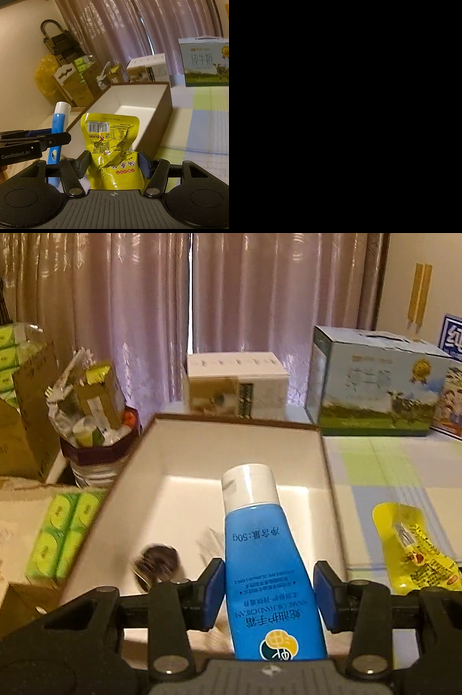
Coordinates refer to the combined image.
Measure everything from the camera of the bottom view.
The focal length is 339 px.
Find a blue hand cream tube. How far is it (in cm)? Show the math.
Location: (262, 551)
Edge pixels: (225, 571), (301, 558)
Apparent span = √((301 − 225)² + (571 − 558)²) = 77 px
Physical span ≈ 3.1 cm
Depth = focal length × physical span / apparent span = 339 × 3.1 / 77 = 13.6 cm
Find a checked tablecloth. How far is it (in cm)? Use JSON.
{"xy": [440, 478], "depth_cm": 57.5}
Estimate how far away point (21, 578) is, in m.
0.599
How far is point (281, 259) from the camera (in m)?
1.190
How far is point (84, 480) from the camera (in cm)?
99.4
